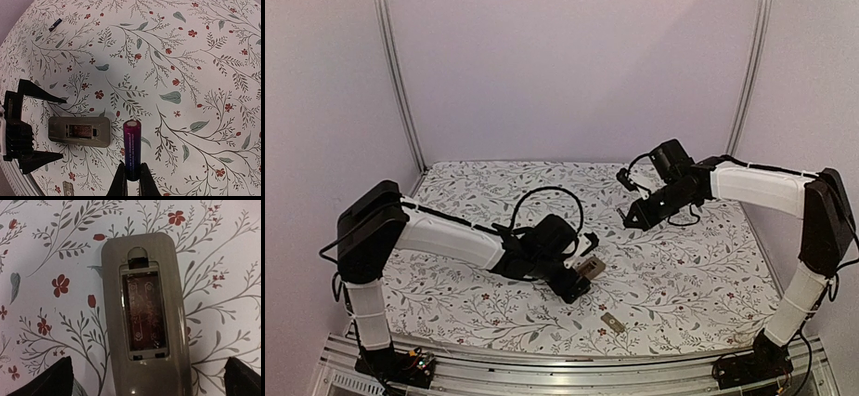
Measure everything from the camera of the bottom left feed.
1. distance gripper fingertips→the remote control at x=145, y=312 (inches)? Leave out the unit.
1.3
